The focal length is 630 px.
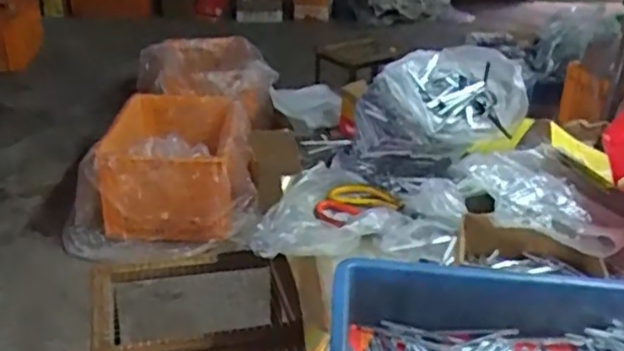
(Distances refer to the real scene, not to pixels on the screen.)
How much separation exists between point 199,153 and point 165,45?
1.31 m

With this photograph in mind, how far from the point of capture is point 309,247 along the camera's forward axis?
78.8 cm

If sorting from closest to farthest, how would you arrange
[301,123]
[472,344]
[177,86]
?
1. [472,344]
2. [301,123]
3. [177,86]

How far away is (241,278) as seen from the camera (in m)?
1.55

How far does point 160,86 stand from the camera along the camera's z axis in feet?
8.40

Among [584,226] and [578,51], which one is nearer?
[584,226]

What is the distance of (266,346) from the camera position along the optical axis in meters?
0.96

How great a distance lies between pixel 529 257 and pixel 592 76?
117.7 centimetres

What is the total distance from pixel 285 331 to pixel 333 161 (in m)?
0.28

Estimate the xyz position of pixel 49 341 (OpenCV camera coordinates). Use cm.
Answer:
(-61.1, 38.5, 147.4)

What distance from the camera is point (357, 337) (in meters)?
0.64

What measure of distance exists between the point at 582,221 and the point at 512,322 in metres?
0.14

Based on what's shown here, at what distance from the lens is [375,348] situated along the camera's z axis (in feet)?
2.04

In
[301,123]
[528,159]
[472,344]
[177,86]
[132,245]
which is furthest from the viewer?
[177,86]

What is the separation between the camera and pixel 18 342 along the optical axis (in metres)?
1.50

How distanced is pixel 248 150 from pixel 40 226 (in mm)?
640

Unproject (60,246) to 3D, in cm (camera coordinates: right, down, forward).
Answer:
(-70.9, 20.1, 178.7)

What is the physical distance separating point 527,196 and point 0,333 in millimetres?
1326

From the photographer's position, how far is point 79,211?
1.76 metres

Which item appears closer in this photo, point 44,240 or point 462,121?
point 462,121

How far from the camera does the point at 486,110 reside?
926 millimetres

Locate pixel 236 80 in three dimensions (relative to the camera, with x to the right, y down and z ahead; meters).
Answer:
(-0.292, -0.367, 2.455)

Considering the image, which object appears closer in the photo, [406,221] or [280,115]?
[406,221]
